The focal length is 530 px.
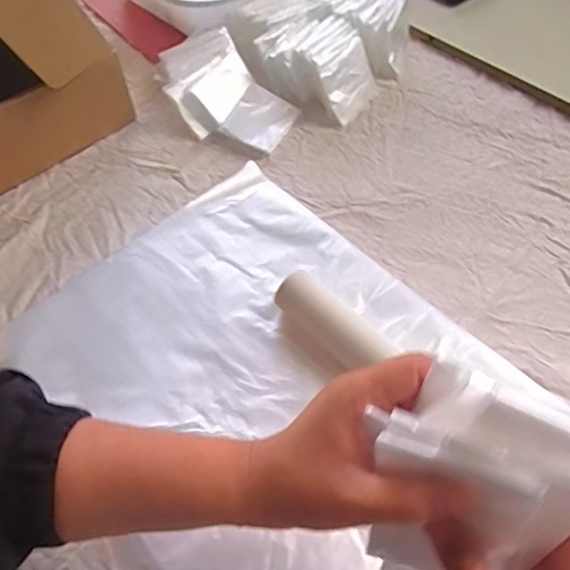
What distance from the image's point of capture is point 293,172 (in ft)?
1.895

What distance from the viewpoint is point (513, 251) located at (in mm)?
514

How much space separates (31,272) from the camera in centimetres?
50.3

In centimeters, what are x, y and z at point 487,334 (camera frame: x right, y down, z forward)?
(17.8, 4.3, 46.2)

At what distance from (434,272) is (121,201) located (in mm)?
323

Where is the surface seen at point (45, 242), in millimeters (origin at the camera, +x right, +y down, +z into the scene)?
(-235, -41, 524)

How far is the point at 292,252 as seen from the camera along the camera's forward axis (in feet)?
1.667

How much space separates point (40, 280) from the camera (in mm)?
498

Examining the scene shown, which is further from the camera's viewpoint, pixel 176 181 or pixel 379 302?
pixel 176 181

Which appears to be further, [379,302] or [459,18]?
[459,18]

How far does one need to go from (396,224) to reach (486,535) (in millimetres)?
360

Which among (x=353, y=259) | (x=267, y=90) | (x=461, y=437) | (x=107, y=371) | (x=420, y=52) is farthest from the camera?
(x=420, y=52)

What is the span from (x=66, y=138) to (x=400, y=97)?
38.6cm

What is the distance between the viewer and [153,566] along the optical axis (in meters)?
0.353

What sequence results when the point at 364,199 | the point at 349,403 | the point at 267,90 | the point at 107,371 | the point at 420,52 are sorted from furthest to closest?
1. the point at 420,52
2. the point at 267,90
3. the point at 364,199
4. the point at 107,371
5. the point at 349,403

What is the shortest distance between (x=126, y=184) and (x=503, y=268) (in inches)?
15.38

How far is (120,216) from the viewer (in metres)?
0.540

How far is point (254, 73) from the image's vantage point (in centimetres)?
65.3

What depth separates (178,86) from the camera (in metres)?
0.595

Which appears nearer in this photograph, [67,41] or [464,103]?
[67,41]

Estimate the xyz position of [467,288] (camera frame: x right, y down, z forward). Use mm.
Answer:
(169, 3, 490)

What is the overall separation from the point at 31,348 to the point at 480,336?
1.255 ft

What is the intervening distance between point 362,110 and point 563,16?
1.149ft
